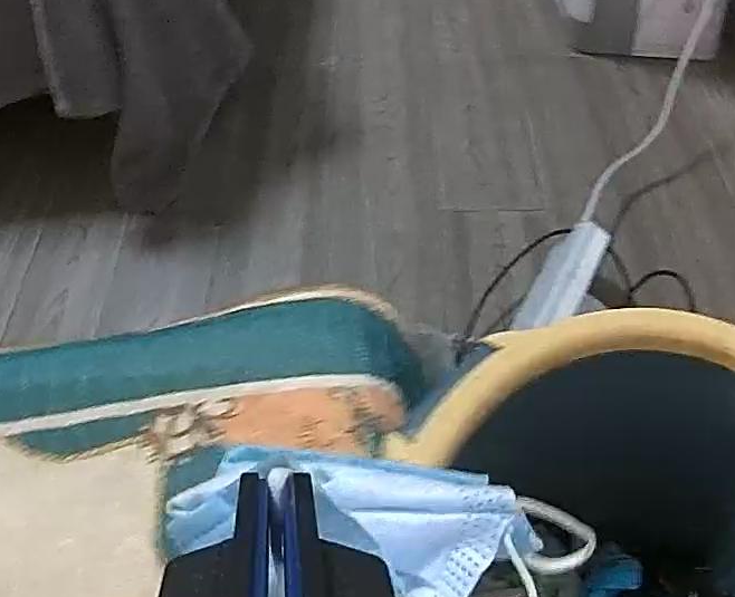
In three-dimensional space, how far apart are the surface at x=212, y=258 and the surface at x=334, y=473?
~608 millimeters

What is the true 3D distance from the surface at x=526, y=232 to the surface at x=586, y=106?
~247 millimeters

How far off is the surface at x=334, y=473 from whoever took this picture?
~149 millimeters

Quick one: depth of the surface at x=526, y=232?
~717 millimeters

